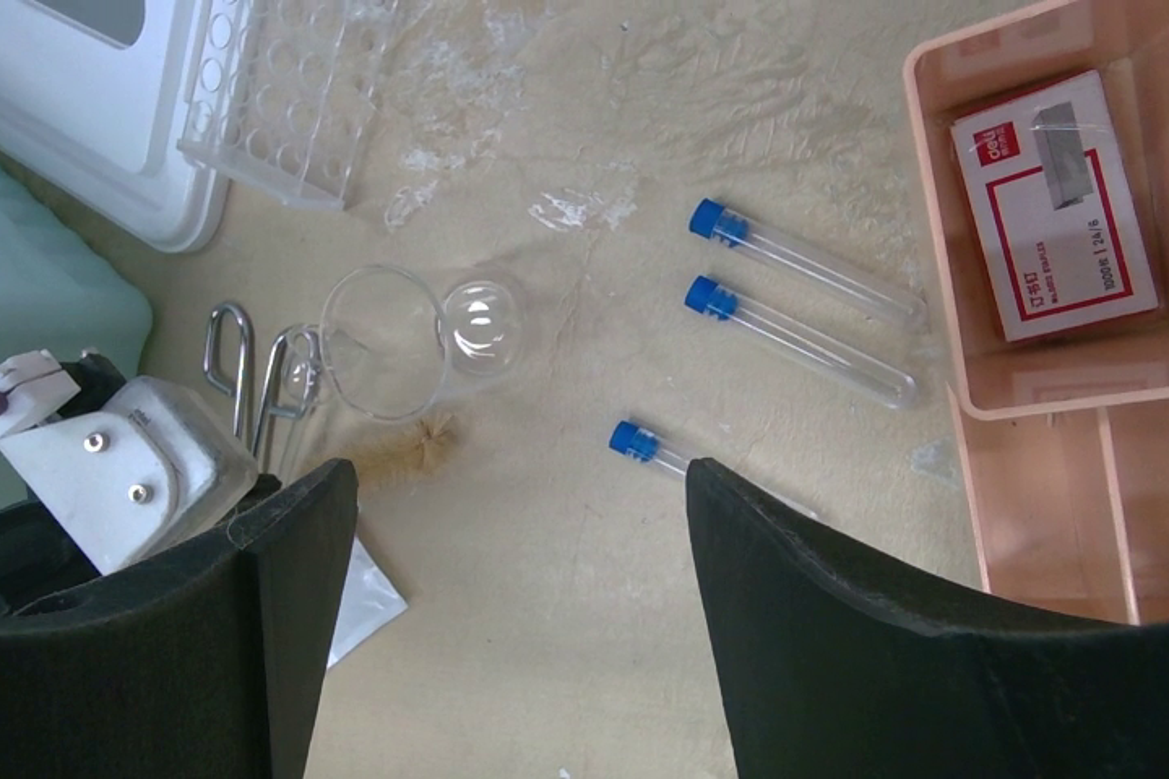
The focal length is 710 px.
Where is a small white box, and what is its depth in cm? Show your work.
Position in the image: (1043, 169)
Endpoints: (1023, 96), (1083, 325)
Apparent span = sqrt((1083 - 1023)^2 + (325 - 96)^2) = 237 px
Real span: about 6.8 cm
Distance from the camera = focal length * real span / apparent span = 710 * 6.8 / 237 = 20.4 cm
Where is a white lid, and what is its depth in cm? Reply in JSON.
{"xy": [62, 93], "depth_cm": 38.6}
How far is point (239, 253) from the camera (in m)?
0.37
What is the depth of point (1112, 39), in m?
0.18
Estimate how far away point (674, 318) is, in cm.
27.4
